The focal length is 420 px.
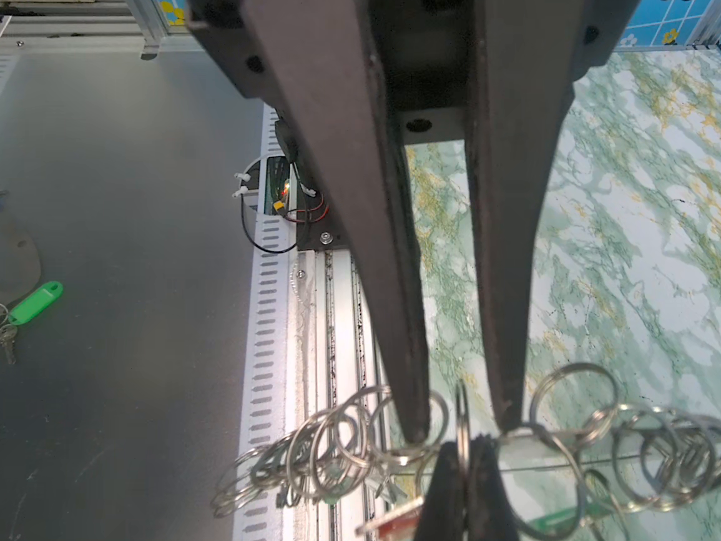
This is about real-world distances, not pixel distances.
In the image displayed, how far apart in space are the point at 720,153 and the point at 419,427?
2.438 ft

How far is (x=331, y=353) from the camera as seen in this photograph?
476 mm

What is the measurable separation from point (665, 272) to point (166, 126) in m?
0.694

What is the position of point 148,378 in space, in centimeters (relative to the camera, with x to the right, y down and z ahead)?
(-19.7, 9.5, 48.4)

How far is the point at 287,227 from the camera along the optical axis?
1.800 ft

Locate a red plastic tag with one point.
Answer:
(396, 522)

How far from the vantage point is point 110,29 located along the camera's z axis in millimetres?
731

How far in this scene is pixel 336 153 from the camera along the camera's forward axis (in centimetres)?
7.9

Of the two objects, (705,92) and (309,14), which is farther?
(705,92)

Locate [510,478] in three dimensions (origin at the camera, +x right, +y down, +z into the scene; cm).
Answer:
(14.7, 18.7, 40.3)

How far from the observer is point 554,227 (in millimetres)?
517

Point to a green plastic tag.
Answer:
(558,522)

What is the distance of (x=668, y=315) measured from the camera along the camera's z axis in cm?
45.1

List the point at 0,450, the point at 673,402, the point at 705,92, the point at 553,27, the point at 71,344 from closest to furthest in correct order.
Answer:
1. the point at 553,27
2. the point at 673,402
3. the point at 0,450
4. the point at 71,344
5. the point at 705,92

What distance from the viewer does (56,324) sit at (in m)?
0.517

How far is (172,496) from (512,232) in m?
0.444

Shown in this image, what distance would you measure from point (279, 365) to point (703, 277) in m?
0.525

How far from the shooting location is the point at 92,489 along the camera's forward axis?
446 millimetres

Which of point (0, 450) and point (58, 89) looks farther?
point (58, 89)

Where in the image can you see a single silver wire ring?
[460, 402]
